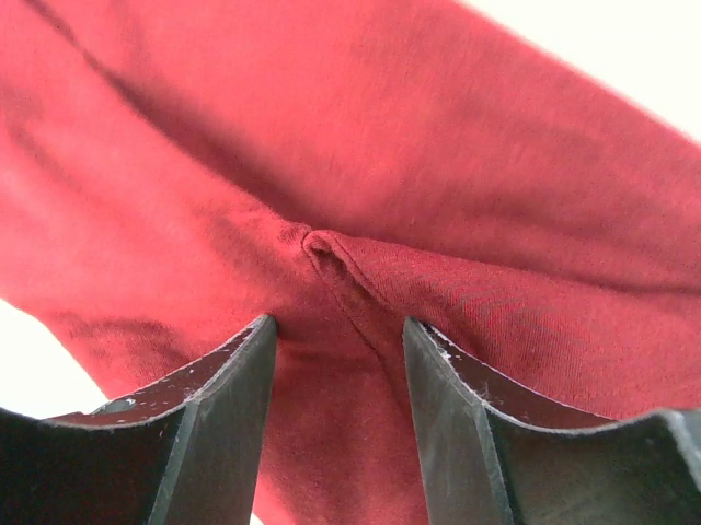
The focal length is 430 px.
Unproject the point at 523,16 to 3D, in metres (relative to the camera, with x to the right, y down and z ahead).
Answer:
(0.055, -0.080, 0.136)

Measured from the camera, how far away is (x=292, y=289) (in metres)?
0.151

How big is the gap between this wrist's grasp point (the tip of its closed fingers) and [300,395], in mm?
33

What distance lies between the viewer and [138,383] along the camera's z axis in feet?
0.515

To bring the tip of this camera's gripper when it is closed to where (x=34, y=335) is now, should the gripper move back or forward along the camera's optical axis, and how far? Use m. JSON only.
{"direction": "forward", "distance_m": 0.032}

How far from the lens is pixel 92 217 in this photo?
161 millimetres

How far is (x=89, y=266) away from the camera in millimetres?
160

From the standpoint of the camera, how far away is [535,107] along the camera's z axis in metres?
0.143

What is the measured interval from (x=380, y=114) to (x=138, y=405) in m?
0.122

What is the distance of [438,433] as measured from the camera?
96mm

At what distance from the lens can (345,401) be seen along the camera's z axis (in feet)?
0.524

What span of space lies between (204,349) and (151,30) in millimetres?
121

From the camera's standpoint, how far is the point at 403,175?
0.497 feet

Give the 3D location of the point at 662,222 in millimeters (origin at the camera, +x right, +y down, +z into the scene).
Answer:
(106, -15, 144)

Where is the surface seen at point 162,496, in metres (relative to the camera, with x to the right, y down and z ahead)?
(-0.027, 0.033, 0.061)

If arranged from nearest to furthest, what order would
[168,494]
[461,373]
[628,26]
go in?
[168,494]
[461,373]
[628,26]

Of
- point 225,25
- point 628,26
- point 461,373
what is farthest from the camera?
point 225,25

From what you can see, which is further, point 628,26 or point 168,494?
point 628,26

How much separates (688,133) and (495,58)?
6.4cm

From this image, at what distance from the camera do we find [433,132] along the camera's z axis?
15.1 cm

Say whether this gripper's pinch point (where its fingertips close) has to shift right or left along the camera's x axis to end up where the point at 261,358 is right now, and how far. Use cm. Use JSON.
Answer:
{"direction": "left", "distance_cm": 2.1}

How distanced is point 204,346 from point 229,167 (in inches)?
2.66

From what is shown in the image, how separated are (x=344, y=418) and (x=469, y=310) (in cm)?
6.2

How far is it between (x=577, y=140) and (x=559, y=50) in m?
0.029

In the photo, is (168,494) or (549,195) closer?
(168,494)

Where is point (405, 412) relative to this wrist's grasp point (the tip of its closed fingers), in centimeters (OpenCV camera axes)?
(2.4, 3.3, 0.6)

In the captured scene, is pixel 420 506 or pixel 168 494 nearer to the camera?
pixel 168 494
